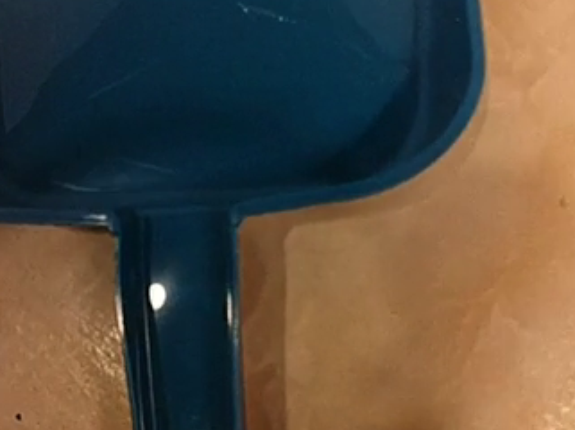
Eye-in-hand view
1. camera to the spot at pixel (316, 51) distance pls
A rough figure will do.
Its depth is about 0.13 m.
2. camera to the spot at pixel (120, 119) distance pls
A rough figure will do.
Its depth is about 0.13 m.
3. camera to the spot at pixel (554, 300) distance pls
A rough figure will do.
Its depth is about 0.13 m.
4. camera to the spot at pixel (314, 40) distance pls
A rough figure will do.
Its depth is about 0.13 m.
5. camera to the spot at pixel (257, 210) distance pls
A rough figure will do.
Its depth is about 0.11 m.
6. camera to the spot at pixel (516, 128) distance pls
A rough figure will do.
Its depth is about 0.13 m.
